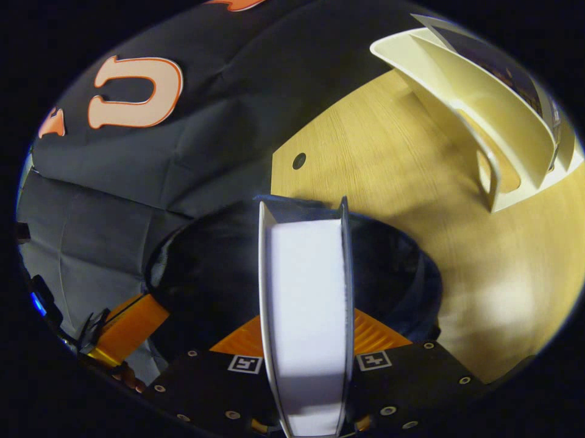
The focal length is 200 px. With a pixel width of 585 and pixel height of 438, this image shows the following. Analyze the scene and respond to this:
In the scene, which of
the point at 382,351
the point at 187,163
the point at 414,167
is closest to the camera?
the point at 382,351

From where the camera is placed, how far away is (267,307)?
85 mm

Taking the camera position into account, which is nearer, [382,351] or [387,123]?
[382,351]

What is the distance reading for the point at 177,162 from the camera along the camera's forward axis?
1.482ft

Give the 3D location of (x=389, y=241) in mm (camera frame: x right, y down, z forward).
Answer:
(129, 33, 234)

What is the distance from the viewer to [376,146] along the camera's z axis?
12.95 inches

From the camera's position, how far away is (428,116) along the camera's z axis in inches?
9.54

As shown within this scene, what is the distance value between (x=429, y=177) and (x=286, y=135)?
1.517 ft

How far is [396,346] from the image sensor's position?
0.220ft

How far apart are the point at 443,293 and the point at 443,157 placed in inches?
8.95

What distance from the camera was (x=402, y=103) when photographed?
290mm

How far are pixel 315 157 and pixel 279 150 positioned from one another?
213 millimetres

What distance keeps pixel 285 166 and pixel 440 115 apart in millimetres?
454

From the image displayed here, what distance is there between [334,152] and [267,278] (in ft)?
1.332

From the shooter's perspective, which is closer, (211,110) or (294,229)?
(294,229)

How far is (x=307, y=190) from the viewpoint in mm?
463

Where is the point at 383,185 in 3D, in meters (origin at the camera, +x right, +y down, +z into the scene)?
(0.155, -0.065, 0.302)

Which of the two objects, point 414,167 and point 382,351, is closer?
point 382,351

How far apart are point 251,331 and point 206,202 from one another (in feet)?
1.939

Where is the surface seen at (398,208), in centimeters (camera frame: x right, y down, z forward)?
(16.5, -1.9, 27.2)

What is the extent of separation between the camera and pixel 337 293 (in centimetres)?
8.4

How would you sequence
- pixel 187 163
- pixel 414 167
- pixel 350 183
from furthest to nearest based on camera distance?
pixel 187 163 → pixel 350 183 → pixel 414 167

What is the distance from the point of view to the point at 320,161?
0.452 meters
